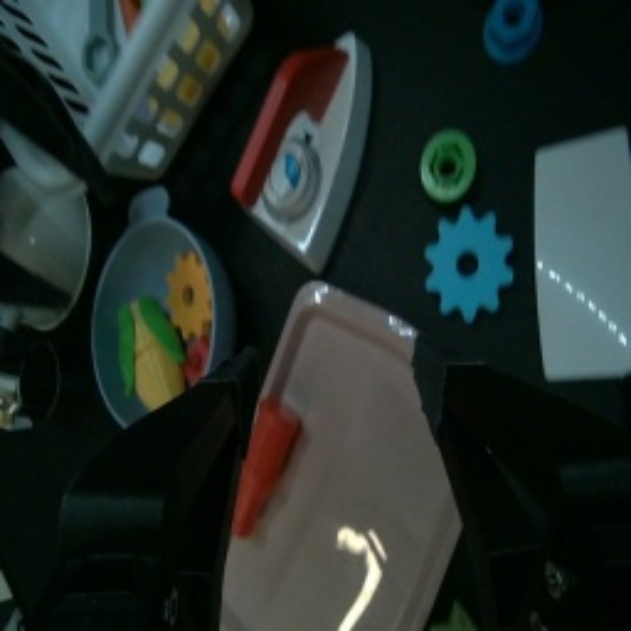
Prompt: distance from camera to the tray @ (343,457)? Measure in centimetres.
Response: 25.5

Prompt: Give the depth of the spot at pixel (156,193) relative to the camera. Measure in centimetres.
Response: 34.2

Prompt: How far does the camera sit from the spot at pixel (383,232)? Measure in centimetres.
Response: 25.9

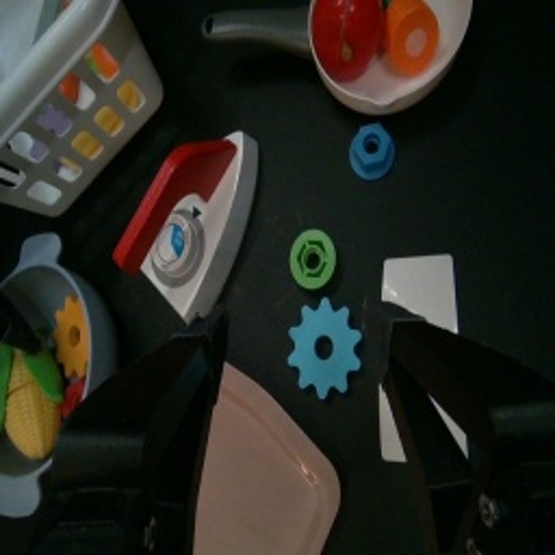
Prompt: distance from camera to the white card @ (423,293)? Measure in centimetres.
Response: 22.5

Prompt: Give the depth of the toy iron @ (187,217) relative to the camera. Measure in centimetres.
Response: 25.0

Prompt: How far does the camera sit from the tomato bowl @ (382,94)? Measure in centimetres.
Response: 25.1

